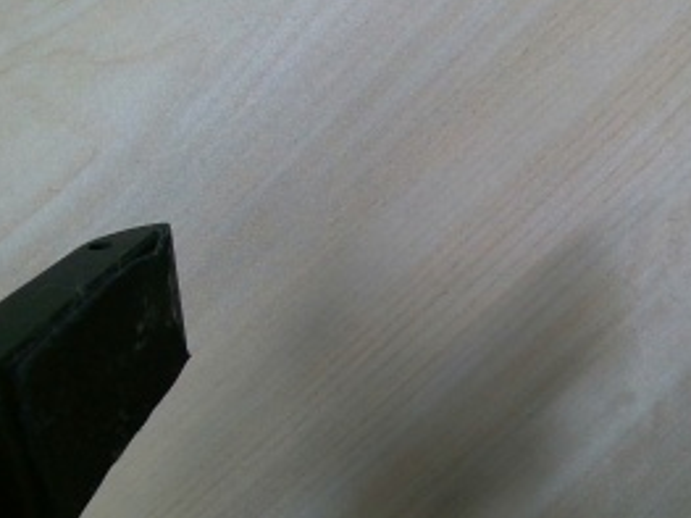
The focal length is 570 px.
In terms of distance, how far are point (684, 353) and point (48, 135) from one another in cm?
14.8

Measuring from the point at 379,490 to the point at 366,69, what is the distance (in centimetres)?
9.2

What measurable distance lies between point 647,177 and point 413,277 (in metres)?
0.056

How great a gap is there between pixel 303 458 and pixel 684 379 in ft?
0.279

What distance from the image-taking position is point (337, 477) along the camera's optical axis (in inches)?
4.95

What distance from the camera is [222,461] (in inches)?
5.08

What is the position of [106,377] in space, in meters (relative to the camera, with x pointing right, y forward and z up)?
(-0.029, 0.074, -0.014)

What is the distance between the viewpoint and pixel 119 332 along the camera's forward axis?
0.076m

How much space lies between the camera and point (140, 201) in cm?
13.1

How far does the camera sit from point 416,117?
123 millimetres

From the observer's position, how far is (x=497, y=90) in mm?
121

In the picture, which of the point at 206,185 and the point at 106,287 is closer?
the point at 106,287

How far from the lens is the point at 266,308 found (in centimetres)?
12.8

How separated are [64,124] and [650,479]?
150 millimetres

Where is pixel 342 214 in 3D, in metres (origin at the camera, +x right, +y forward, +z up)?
(0.000, 0.125, 0.010)

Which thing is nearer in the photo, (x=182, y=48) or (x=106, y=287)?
(x=106, y=287)

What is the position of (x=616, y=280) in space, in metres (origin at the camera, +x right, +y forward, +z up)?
(0.059, 0.118, -0.005)

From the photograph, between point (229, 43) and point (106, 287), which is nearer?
point (106, 287)

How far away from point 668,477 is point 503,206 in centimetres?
6.9

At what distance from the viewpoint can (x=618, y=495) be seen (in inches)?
4.66

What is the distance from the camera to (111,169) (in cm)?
13.2
